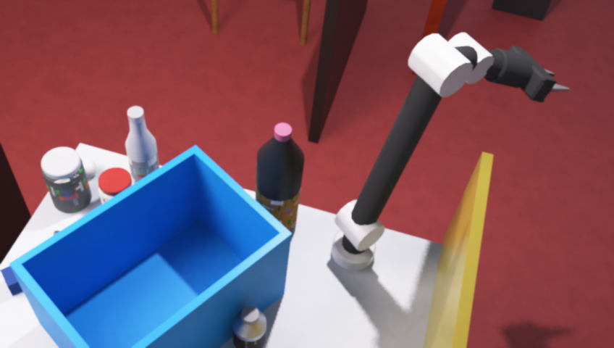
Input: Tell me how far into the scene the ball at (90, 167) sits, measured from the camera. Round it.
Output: Depth: 1.5 meters.
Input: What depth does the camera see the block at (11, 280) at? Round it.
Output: Around 1.3 meters.
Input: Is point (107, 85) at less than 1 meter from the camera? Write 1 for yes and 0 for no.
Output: 0
